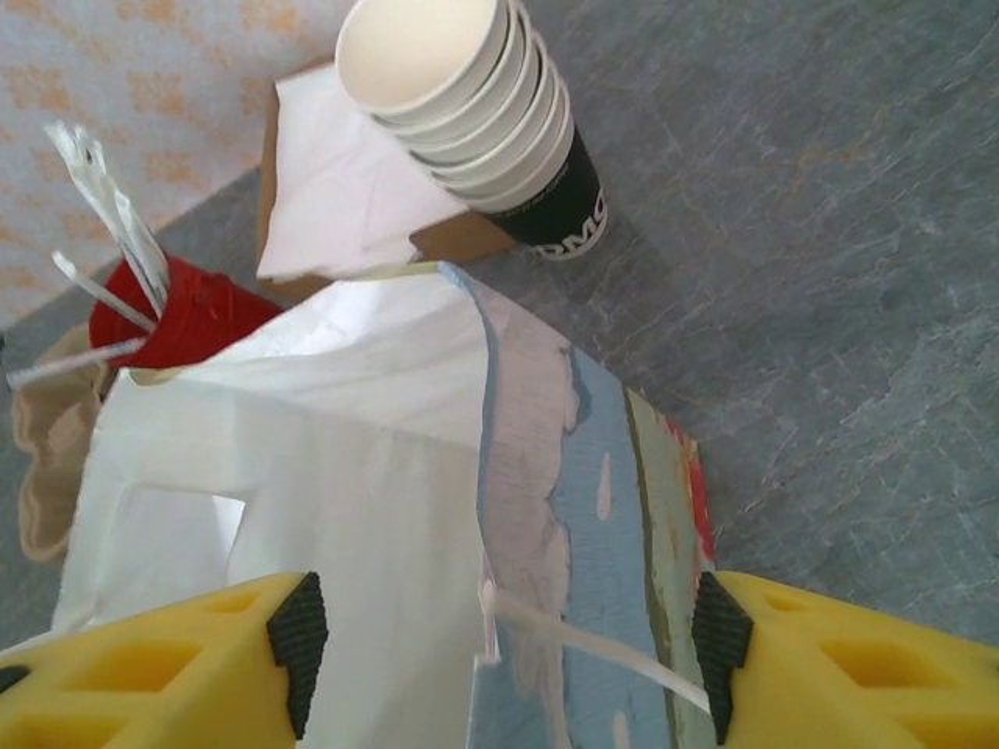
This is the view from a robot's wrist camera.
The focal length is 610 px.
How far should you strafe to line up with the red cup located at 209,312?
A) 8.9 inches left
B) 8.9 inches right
A)
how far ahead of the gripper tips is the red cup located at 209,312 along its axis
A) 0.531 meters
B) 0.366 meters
B)
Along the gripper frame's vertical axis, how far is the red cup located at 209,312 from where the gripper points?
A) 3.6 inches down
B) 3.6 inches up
A)
